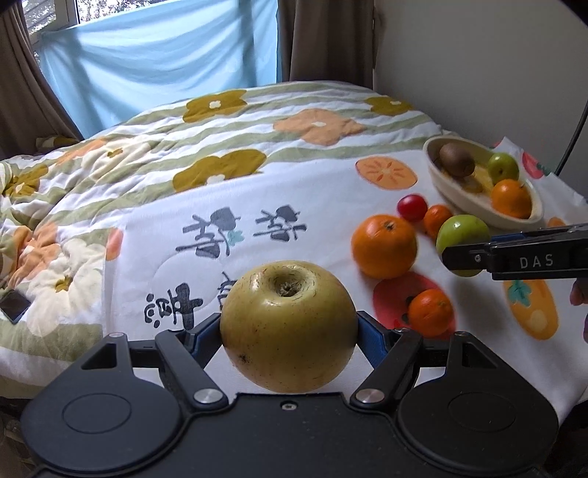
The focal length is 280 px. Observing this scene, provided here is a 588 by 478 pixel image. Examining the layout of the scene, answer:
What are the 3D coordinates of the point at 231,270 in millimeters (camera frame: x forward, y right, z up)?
(244, -53, -14)

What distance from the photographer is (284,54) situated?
1.199 metres

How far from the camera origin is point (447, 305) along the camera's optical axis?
18.2 cm

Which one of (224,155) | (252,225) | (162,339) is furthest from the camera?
(224,155)

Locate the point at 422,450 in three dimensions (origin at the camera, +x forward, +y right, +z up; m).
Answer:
(0.040, 0.027, -0.040)

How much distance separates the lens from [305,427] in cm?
5.2

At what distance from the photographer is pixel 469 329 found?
7.74 inches

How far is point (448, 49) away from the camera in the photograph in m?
0.754

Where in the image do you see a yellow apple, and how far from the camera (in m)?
[288,325], 0.106 m

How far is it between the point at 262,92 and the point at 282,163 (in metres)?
0.591

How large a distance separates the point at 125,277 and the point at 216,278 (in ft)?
0.318

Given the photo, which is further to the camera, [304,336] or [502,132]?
[502,132]

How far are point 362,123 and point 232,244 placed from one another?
80.8cm

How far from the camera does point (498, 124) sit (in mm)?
724

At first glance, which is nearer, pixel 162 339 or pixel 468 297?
pixel 162 339

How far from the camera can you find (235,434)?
5.0 cm

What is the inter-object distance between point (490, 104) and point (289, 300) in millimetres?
1147

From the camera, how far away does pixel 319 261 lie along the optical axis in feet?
0.817
